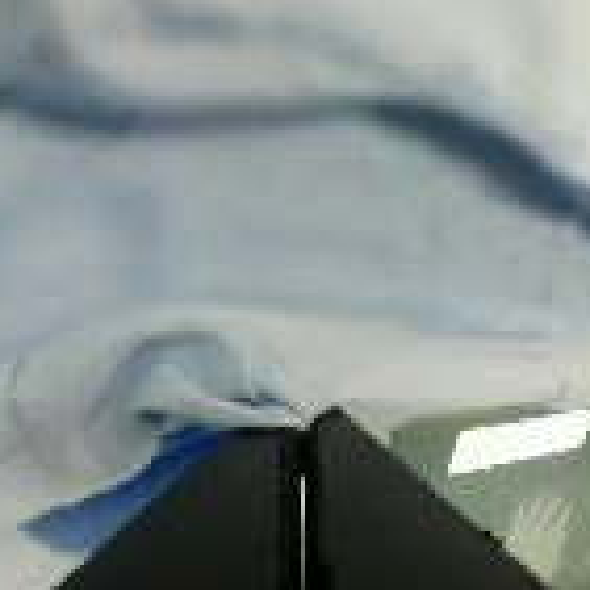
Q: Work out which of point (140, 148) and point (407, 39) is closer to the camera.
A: Point (140, 148)
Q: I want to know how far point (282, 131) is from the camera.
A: Roughly 0.284 metres
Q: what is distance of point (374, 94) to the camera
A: Roughly 0.301 metres
